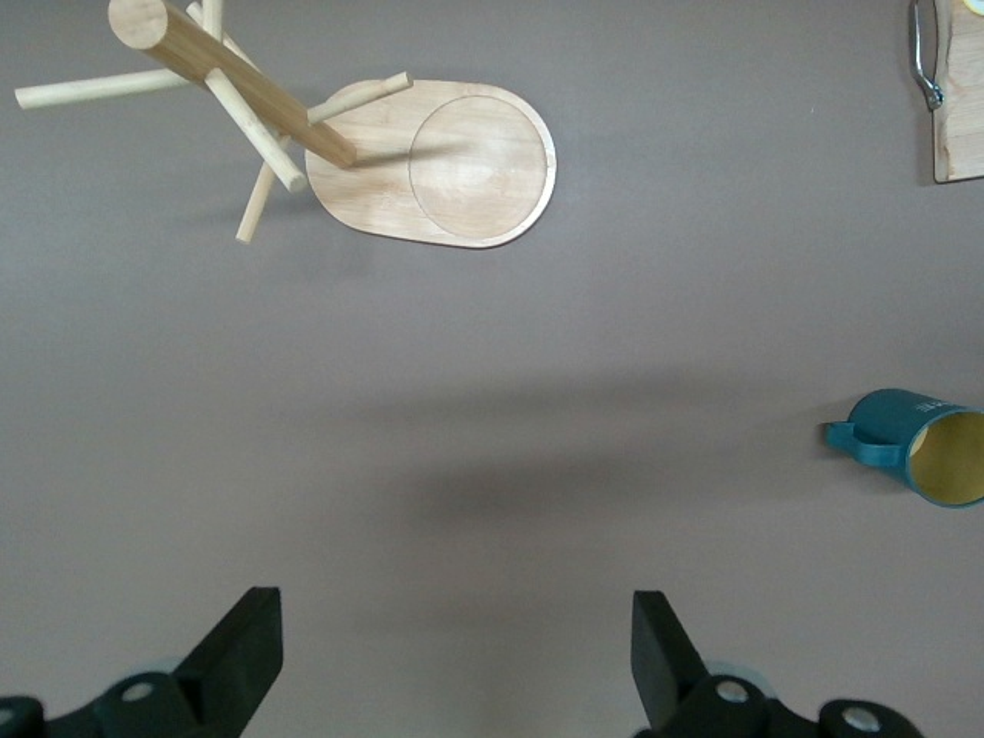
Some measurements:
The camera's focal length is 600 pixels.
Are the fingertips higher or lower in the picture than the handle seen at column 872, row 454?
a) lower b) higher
a)
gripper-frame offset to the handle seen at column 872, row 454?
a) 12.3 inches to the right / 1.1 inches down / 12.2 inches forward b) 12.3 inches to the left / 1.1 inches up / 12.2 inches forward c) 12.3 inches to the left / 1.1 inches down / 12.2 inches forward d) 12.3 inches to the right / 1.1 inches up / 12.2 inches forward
a)
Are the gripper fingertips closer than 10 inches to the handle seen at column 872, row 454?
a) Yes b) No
b)
